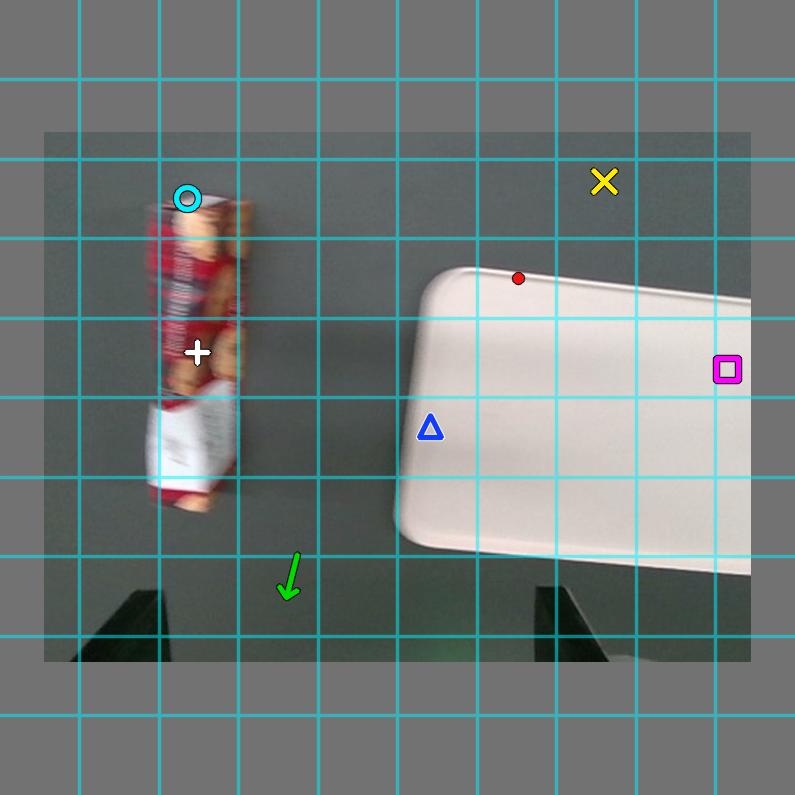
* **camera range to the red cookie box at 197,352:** 42 cm
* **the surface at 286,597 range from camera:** 56 cm
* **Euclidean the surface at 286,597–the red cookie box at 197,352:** 26 cm
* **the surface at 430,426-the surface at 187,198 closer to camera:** The surface at 187,198
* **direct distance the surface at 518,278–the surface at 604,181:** 9 cm
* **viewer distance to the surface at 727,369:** 49 cm
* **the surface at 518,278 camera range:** 46 cm
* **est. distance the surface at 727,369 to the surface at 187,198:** 43 cm
